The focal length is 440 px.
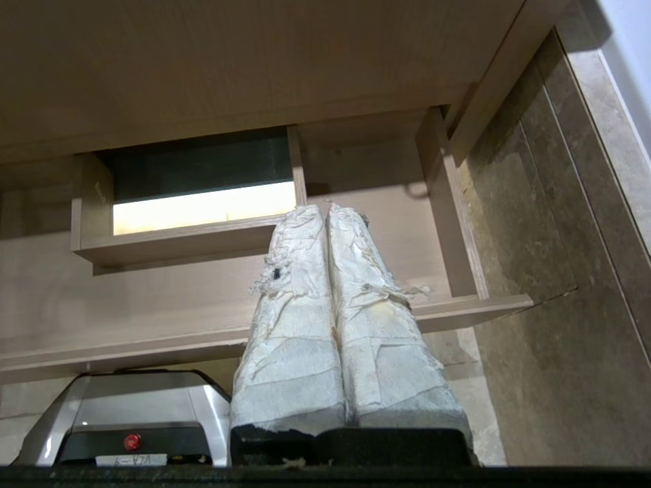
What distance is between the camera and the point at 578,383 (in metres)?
0.684

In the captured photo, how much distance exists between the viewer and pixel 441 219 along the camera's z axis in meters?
0.829

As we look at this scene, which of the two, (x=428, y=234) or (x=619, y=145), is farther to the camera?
(x=428, y=234)

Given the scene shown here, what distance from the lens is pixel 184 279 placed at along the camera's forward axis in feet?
2.686

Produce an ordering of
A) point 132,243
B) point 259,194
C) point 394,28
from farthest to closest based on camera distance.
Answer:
point 259,194
point 132,243
point 394,28

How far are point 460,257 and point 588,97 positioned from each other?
291mm

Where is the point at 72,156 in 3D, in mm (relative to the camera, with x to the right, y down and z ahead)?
(-475, -164, 775)

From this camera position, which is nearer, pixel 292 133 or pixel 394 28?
pixel 394 28

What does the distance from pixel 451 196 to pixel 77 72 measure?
0.595m

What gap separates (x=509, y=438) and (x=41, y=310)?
97.8cm

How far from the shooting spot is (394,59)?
0.612 m

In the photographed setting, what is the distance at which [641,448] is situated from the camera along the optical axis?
0.578 metres

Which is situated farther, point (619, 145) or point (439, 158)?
point (439, 158)

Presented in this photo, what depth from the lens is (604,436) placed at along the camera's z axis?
644 mm

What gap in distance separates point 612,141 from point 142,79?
60.4 cm

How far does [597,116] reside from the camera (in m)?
0.581

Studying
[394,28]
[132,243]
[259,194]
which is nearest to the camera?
[394,28]

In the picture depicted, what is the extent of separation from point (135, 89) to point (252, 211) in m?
0.386

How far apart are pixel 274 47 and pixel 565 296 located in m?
0.553

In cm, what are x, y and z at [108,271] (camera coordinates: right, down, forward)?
(-42.7, 5.4, 81.8)

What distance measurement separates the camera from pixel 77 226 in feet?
2.373

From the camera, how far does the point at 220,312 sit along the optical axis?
2.639 feet

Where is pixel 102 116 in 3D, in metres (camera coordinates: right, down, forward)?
(-0.336, -0.192, 0.626)
